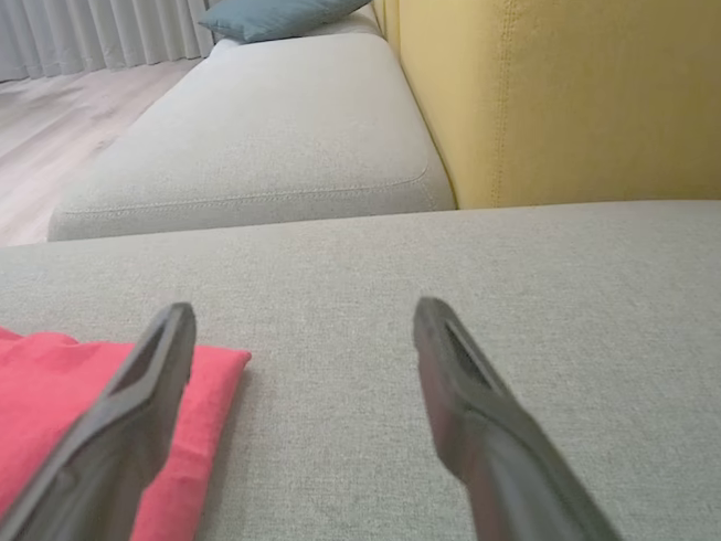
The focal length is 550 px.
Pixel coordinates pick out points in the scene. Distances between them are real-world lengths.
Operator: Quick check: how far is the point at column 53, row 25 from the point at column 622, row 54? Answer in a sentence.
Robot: The point at column 53, row 25 and the point at column 622, row 54 are 402.9 centimetres apart.
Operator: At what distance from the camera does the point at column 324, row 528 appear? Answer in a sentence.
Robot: Seen from the camera, the point at column 324, row 528 lies at a depth of 24.5 centimetres.
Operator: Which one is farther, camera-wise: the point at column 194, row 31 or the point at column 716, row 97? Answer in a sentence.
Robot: In this photo, of the point at column 194, row 31 and the point at column 716, row 97, the more distant one is the point at column 194, row 31.
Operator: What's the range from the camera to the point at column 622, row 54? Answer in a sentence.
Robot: The camera sees the point at column 622, row 54 at a depth of 55.1 centimetres.
